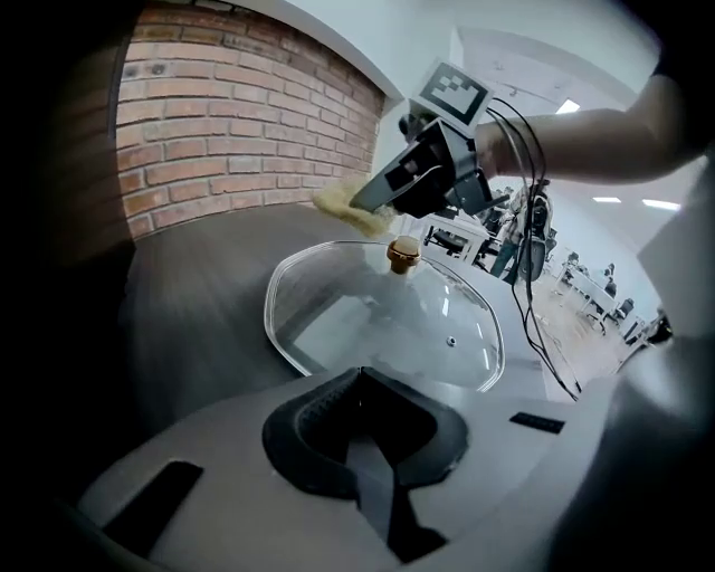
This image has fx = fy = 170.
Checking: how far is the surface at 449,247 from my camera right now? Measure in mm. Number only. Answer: 1902
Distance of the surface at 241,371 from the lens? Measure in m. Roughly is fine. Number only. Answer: 0.11
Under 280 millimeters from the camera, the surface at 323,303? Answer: yes
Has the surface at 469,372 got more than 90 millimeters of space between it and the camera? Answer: yes
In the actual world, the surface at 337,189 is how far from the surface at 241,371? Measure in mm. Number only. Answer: 207
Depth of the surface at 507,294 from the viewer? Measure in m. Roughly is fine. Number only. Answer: 0.28
